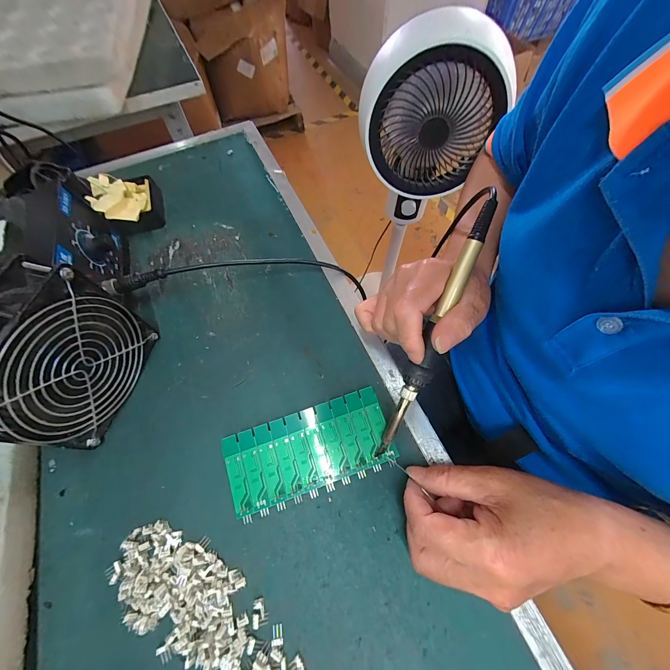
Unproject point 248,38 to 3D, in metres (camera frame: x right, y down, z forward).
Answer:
(-0.356, -1.227, 1.226)

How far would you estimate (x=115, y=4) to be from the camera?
504 millimetres

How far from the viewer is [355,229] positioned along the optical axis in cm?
138.9

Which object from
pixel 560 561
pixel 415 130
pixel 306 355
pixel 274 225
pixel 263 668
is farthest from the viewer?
pixel 415 130

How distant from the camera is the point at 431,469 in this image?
0.225m

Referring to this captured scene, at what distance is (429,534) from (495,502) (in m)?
0.048

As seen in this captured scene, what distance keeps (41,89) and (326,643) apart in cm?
74.8

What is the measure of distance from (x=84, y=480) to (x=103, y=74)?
558mm

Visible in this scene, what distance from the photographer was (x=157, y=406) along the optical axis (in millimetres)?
279

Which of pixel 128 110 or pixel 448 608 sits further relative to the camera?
pixel 128 110

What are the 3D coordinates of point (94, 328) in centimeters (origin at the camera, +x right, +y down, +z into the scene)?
(-18.9, -0.5, 23.3)

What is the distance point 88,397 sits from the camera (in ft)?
0.790

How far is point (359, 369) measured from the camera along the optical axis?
0.955 feet

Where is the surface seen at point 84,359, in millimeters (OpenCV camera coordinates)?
(-196, 19, 232)

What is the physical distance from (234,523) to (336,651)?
11.1 centimetres

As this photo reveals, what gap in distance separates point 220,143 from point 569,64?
1.384ft

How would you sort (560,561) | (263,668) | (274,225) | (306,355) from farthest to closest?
(274,225)
(306,355)
(263,668)
(560,561)

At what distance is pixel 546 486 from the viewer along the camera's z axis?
19.2 centimetres

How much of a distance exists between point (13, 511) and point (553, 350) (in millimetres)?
429

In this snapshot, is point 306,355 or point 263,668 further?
point 306,355

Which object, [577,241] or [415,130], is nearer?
[577,241]

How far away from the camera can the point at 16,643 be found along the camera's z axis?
0.195m

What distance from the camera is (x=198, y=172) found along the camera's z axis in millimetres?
428
